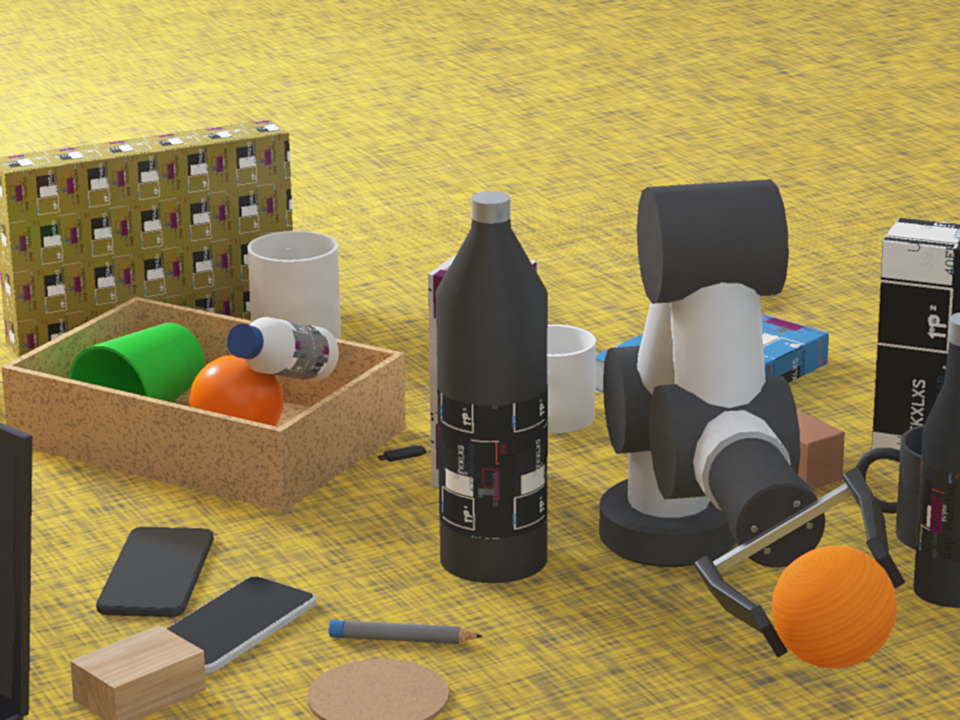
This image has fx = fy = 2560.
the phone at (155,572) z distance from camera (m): 2.06
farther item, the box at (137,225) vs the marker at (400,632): box
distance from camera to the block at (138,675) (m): 1.85
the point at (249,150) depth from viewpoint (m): 2.53
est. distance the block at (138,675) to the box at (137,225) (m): 0.75
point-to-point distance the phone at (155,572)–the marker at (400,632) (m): 0.23
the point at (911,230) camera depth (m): 2.23
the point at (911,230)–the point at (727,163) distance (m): 0.84
